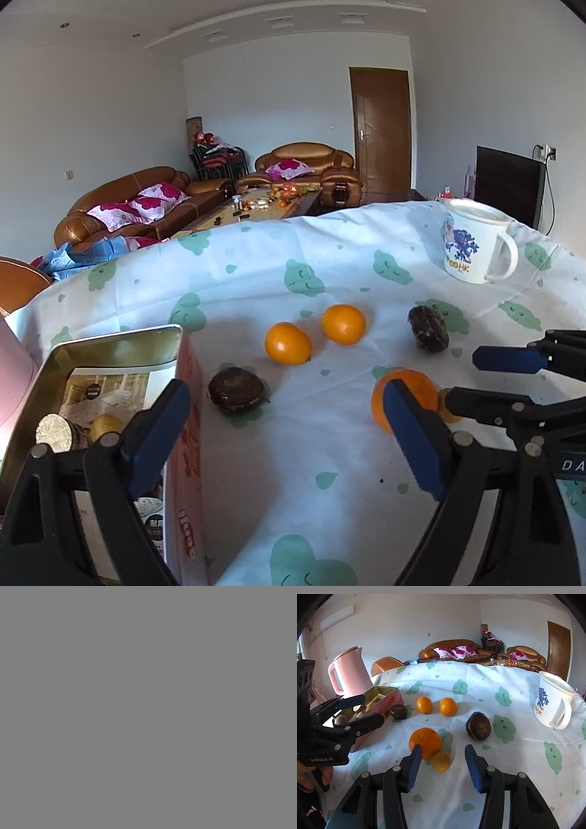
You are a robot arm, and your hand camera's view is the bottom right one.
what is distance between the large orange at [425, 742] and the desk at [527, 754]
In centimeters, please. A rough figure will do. 16 centimetres
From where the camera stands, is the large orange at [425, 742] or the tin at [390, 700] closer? The large orange
